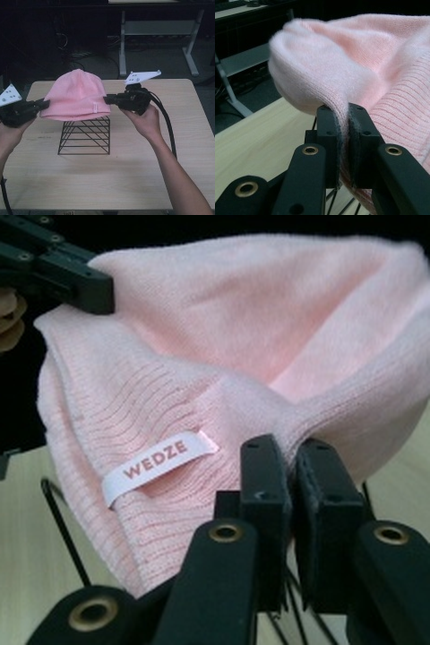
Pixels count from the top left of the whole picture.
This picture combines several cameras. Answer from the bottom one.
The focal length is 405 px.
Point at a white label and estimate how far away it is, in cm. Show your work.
Position in the image: (160, 466)
Opposite edges: (102, 491), (207, 436)
Apparent size = √((207 - 102)² + (491 - 436)²) = 119 px
True size ≈ 4.3 cm
Distance = focal length · true size / apparent size = 405 · 4.3 / 119 = 14.6 cm
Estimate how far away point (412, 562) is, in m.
0.062
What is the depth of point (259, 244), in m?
0.198
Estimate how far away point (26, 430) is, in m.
1.005
